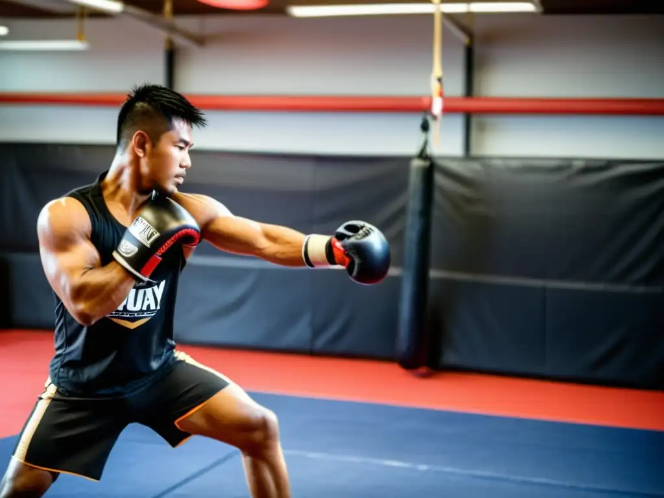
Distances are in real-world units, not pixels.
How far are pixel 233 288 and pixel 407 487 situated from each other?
3.38 m

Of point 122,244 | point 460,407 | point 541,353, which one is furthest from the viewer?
point 541,353

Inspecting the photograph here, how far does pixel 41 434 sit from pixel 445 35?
4913 millimetres

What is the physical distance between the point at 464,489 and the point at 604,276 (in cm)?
278

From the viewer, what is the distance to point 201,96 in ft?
21.9

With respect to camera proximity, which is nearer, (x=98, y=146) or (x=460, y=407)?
(x=460, y=407)

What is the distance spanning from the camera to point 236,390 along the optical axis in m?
2.52

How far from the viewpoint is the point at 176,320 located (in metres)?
6.62

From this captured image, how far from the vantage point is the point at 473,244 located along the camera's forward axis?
586cm

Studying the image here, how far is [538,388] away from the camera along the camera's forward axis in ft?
17.9

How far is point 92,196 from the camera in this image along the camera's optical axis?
7.88ft

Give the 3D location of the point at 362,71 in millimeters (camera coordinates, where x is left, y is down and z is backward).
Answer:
(-241, -1425, -6586)

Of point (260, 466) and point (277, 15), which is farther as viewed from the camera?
point (277, 15)

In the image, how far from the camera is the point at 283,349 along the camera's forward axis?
6375mm

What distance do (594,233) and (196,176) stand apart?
307 centimetres

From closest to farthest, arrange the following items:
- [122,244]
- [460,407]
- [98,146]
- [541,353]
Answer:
1. [122,244]
2. [460,407]
3. [541,353]
4. [98,146]

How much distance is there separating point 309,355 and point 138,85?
2.80 metres

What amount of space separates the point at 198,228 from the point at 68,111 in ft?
18.0

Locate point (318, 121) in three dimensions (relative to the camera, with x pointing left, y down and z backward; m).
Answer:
(0.11, -1.04, -6.68)

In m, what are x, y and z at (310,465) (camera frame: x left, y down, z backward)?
(0.09, 0.93, -3.55)

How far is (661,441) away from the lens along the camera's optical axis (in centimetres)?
413

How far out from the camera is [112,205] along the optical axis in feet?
8.03

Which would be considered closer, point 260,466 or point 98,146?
point 260,466
